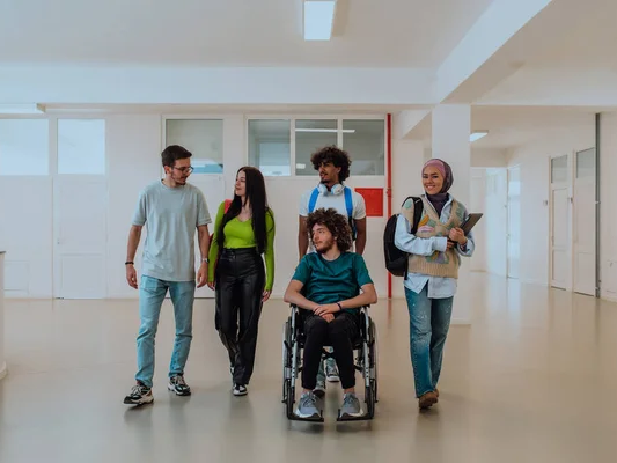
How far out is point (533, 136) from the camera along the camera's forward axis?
1001cm

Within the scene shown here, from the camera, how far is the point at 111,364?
414 centimetres

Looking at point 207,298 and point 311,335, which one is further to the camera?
point 207,298

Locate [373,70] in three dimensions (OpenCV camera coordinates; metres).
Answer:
(0.68, -1.69, 5.51)

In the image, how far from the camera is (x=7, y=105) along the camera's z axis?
5.41 meters

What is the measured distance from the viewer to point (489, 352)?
4493 mm

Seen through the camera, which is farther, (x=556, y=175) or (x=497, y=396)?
(x=556, y=175)

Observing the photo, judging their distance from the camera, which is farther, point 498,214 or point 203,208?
point 498,214

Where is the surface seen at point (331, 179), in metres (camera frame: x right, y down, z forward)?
(0.15, -0.32, 3.32)

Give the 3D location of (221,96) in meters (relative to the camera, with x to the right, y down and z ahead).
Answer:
(-0.90, -1.40, 5.46)

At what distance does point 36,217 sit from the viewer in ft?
27.1

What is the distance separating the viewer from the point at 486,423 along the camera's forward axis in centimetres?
283

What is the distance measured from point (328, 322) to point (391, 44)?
10.0ft

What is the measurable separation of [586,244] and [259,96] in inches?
243

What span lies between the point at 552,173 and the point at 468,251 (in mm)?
7905

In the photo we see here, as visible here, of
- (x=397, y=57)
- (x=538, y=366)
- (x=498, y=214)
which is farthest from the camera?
(x=498, y=214)

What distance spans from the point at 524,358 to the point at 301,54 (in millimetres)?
3393

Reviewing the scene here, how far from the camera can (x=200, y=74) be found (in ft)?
17.9

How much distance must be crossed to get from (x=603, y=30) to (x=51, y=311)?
6970 mm

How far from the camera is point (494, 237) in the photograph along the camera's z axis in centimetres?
1307

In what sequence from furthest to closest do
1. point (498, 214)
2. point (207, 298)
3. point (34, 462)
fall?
point (498, 214), point (207, 298), point (34, 462)

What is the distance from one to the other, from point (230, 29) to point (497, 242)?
10181 mm

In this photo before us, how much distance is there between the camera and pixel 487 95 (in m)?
5.59
